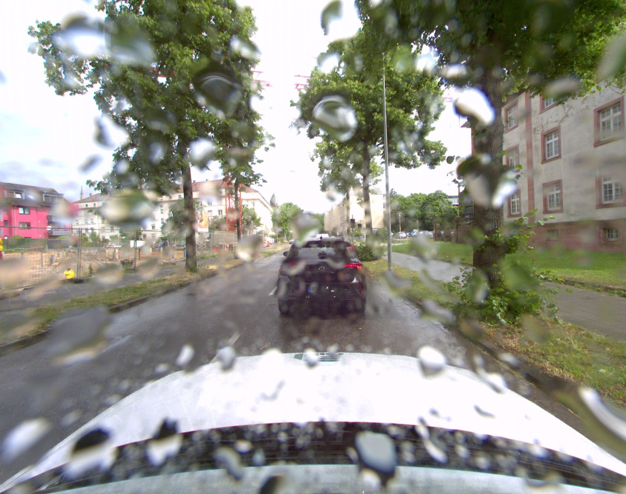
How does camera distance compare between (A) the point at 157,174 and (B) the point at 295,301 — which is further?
(A) the point at 157,174

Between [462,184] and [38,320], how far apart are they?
27.2ft

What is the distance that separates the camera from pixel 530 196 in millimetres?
21219

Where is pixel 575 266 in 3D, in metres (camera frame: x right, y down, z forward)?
(8.40, 0.62, 9.68)

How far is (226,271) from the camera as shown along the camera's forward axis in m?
15.8

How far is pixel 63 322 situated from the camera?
5789 millimetres

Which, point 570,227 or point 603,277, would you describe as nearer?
point 603,277

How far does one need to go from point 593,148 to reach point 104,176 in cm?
2361

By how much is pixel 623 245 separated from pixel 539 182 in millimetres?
6857

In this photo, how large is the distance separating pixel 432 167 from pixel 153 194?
568 inches

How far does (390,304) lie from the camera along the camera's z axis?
5452mm

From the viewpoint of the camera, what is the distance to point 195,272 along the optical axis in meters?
13.0

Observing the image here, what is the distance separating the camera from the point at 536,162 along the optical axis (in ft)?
67.3

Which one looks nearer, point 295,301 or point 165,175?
point 295,301

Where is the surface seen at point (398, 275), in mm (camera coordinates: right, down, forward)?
(3060, 1026, 10956)

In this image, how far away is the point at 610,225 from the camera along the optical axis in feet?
51.1

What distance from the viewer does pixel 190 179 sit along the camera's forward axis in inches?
525

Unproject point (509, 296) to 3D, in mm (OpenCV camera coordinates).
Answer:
(3241, 807, 5011)

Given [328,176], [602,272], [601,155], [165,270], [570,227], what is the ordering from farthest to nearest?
[328,176] > [570,227] > [601,155] > [165,270] > [602,272]

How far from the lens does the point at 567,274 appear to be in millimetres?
8059

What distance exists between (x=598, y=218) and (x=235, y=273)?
19299mm

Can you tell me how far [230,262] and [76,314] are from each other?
12774 mm

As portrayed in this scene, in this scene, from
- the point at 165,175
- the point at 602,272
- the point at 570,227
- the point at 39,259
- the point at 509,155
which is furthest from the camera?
the point at 570,227
